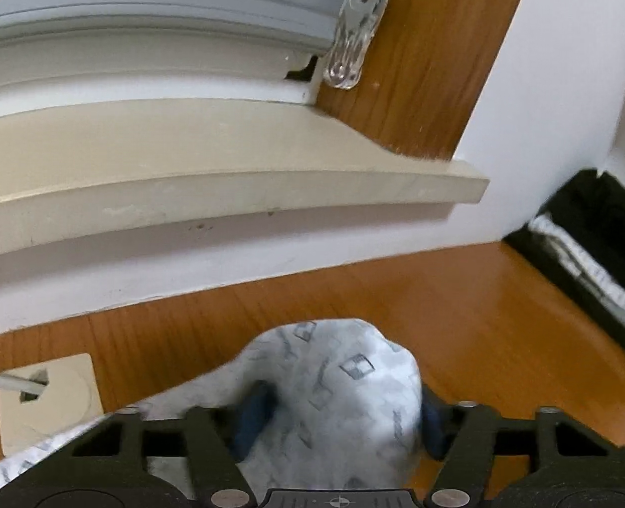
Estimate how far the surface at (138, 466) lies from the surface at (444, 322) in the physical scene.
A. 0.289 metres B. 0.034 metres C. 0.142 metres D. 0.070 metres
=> A. 0.289 metres
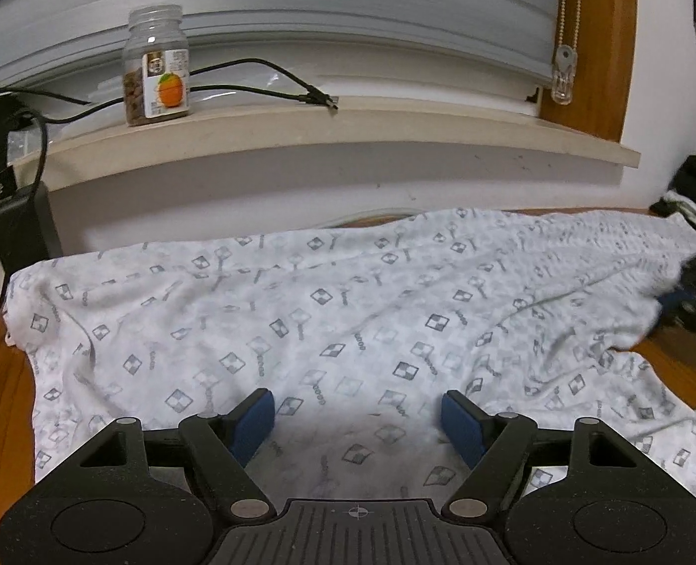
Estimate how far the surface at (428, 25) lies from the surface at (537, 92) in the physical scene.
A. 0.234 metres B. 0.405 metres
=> A. 0.234 metres
